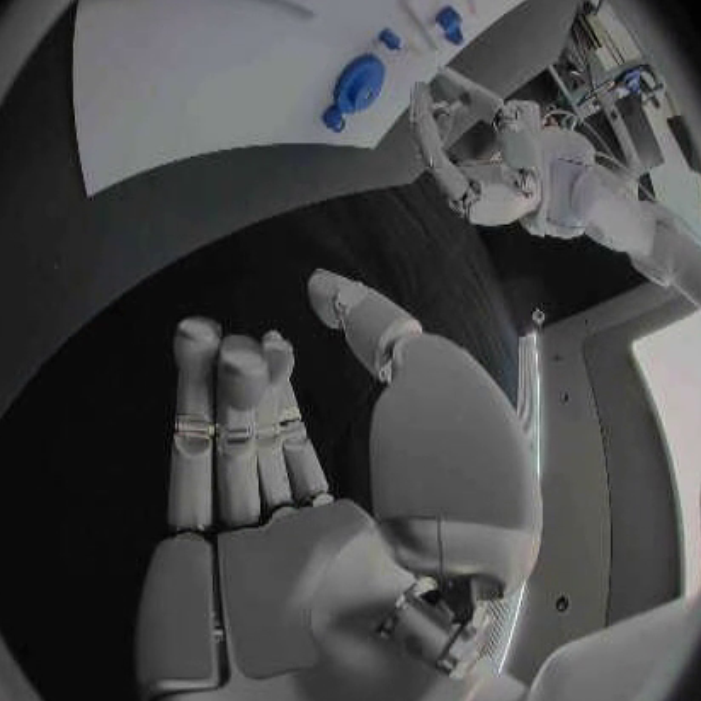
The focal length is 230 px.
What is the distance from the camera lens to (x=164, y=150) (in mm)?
110

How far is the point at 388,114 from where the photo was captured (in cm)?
27.9

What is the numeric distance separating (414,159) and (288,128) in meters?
0.50

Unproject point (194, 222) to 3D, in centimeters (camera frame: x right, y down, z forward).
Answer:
(-17.2, -12.0, 20.8)

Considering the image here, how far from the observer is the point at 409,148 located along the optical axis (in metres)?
0.47

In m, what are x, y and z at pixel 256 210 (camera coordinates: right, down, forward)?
(-0.131, -0.162, 0.289)

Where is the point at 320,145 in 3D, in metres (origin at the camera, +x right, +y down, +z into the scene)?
(-0.036, -0.219, 0.262)

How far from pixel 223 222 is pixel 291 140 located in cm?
12.0

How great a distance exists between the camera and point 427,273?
4.564 ft

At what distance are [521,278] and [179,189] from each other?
141.71 inches

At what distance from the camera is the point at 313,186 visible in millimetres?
352

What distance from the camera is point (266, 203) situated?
29.5 cm

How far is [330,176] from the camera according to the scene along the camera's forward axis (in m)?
0.36

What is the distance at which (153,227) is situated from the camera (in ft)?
0.53

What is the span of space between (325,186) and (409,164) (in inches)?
13.06

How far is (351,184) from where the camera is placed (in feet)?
1.48

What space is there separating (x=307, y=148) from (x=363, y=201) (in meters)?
0.98
